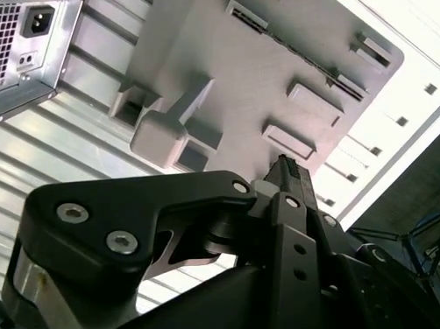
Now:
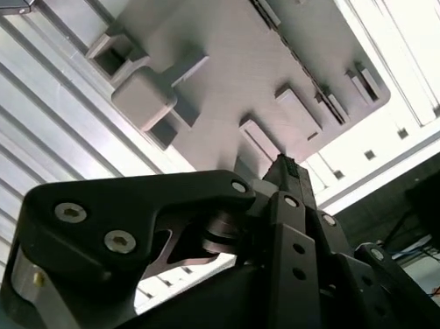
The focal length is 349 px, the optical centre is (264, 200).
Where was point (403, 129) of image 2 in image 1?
[430, 85]
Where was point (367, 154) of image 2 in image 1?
[399, 121]
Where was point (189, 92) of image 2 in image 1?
[206, 117]
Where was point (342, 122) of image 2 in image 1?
[360, 99]
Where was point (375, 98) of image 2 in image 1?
[387, 63]
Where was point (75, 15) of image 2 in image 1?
[92, 83]
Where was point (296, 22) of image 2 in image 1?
[285, 17]
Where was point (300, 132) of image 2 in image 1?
[322, 121]
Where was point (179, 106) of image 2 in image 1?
[199, 133]
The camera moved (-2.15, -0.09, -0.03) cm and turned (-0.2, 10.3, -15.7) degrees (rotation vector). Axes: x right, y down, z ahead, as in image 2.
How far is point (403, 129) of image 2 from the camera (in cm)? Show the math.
Same point in image 1: (430, 85)
Lens distortion: small
Without the rotation = (430, 85) rotated by (0.2, -10.3, 15.7) degrees = (382, 129)
Disparity in x = 382 - 403 = -21 px
Pixels from centre = 382 - 264 = 118 px
Depth = (focal length * move right - pixels from centre * move ahead) / disparity = (349 * (-2.15) - 118 * (-0.03)) / (-21) = (-750.35 - (-3.54)) / (-21) = -746.81 / (-21) = 35.6 cm
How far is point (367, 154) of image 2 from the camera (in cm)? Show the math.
Same point in image 1: (399, 121)
Lens distortion: small
Without the rotation = (399, 121) rotated by (0.2, -10.3, 15.7) degrees = (347, 153)
Disparity in x = 347 - 367 = -20 px
Pixels from centre = 347 - 264 = 83 px
Depth = (focal length * move right - pixels from centre * move ahead) / disparity = (349 * (-2.15) - 83 * (-0.03)) / (-20) = (-750.35 - (-2.49)) / (-20) = -747.86 / (-20) = 37.4 cm
